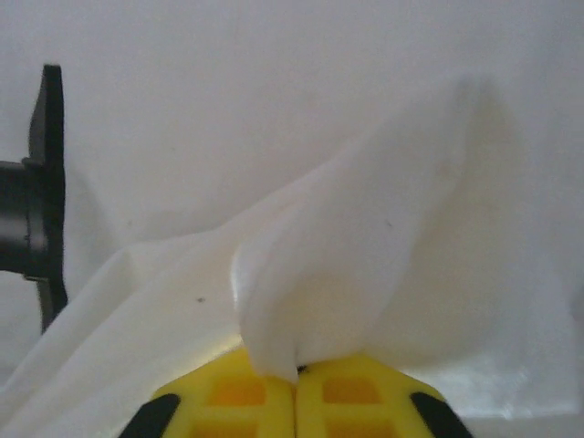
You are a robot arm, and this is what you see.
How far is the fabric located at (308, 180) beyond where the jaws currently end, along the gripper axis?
About 1.5 in
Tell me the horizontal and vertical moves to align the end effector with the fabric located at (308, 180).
Right 0.2 in and up 1.3 in
